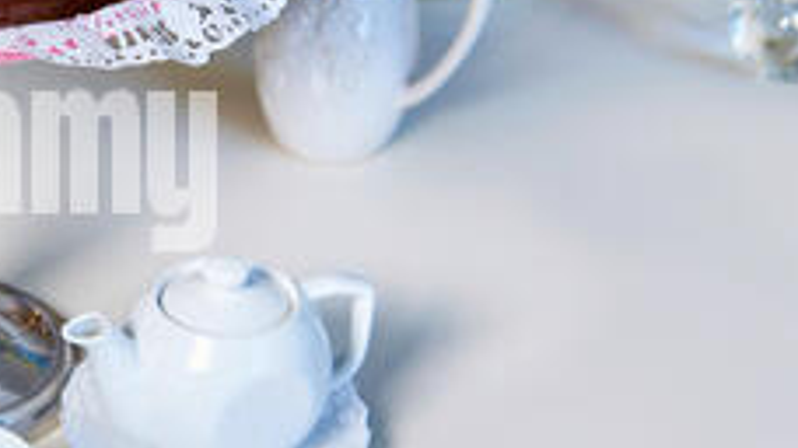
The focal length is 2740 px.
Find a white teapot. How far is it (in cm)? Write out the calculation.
Location: (225, 362)
Endpoints: (99, 383), (369, 337)
Size in the image = sqrt((369 - 99)**2 + (383 - 337)**2) = 274 px
Actual size ~ 13.3 cm
Distance = focal length * actual size / size in the image = 2740 * 13.3 / 274 = 133.0 cm
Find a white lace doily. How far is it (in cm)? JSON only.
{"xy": [124, 33], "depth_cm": 131.0}
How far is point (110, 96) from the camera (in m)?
1.74
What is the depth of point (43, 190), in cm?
162.8
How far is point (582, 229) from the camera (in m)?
1.58
